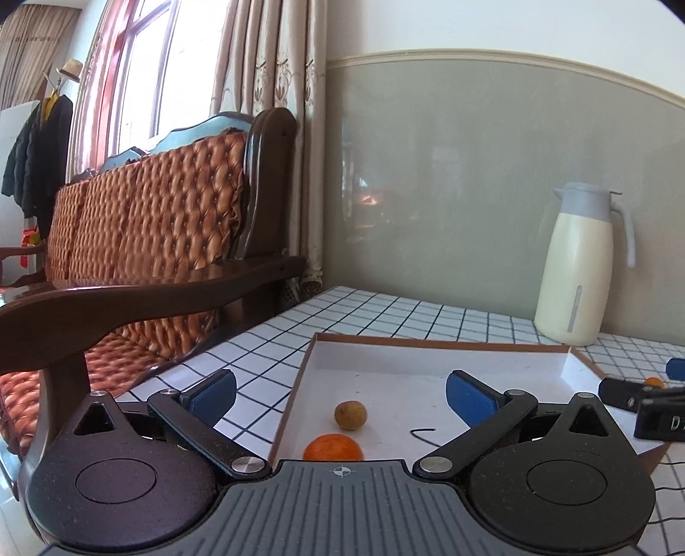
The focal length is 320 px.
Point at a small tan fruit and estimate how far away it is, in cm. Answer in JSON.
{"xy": [350, 414], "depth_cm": 25.7}
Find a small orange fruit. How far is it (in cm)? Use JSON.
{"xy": [334, 446], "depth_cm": 20.1}
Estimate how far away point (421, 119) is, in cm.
59.9
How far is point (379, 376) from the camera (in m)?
0.352
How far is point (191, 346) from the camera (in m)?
0.627
